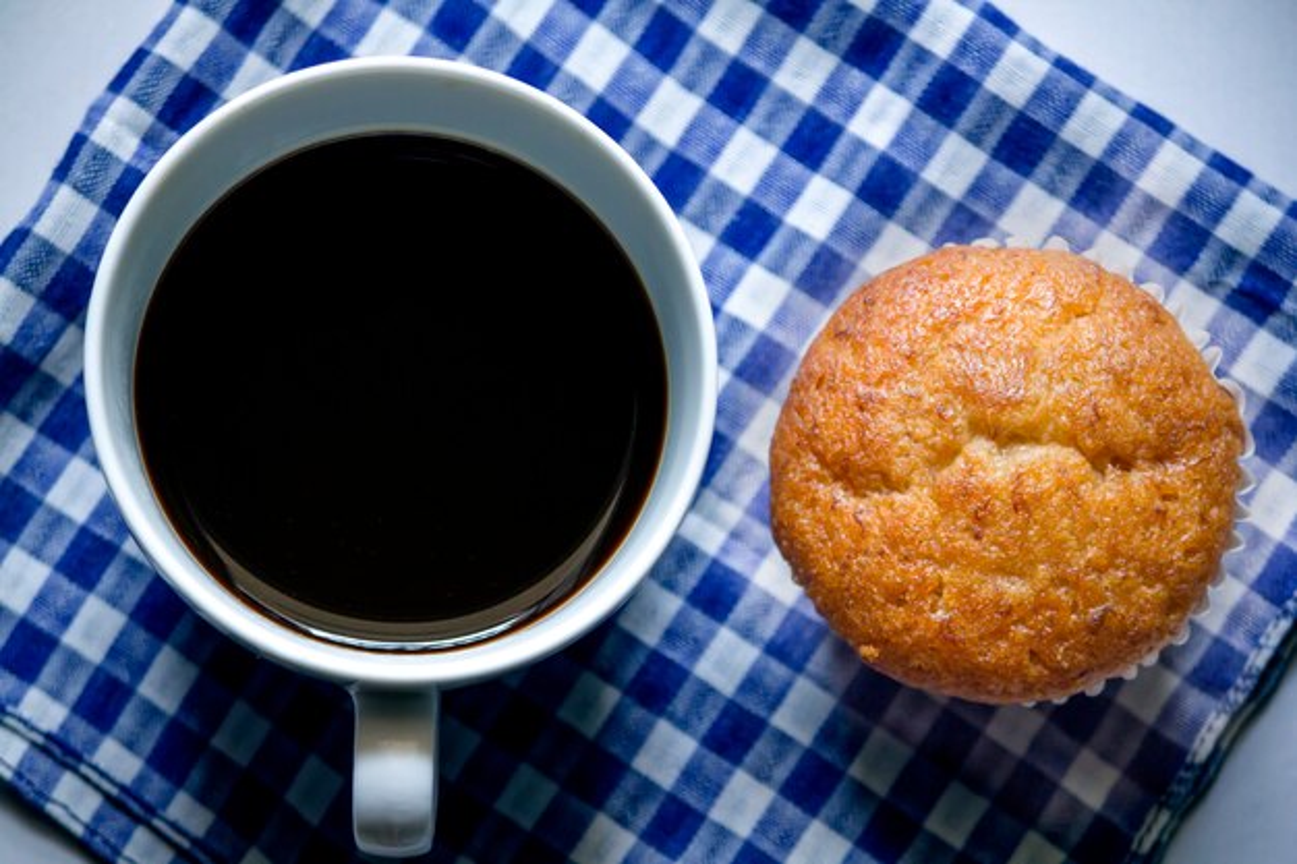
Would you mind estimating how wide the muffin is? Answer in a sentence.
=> In reality, the muffin is 0.069 meters wide.
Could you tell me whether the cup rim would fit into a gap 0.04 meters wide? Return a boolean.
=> false
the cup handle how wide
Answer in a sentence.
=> The true width of the cup handle is 0.011 meters.
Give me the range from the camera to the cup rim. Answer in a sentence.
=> The photo places the cup rim at a depth of 0.325 meters.
